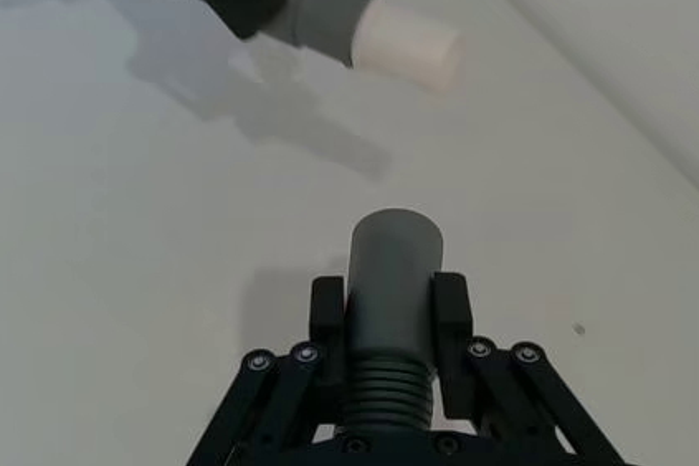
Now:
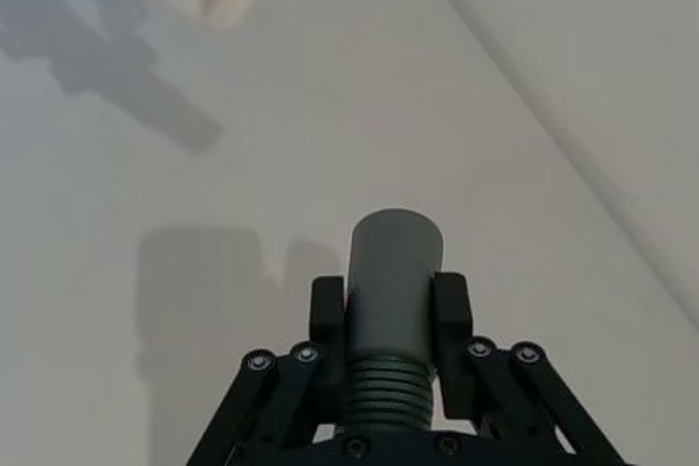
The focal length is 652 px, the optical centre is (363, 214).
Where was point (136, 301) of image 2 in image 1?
hidden
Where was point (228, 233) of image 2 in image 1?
hidden
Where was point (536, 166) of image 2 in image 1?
[659, 216]
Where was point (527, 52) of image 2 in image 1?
[631, 96]
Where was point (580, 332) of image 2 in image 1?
out of view
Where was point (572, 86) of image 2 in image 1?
[686, 127]
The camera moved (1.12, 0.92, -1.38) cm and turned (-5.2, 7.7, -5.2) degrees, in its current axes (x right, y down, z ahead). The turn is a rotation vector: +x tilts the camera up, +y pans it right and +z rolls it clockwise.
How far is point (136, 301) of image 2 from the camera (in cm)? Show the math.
Same point in image 1: hidden, so can't triangulate
Depth by eye ≈ 25.5 cm
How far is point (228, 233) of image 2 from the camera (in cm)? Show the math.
Same point in image 1: hidden, so can't triangulate
Depth by eye ≈ 28.4 cm
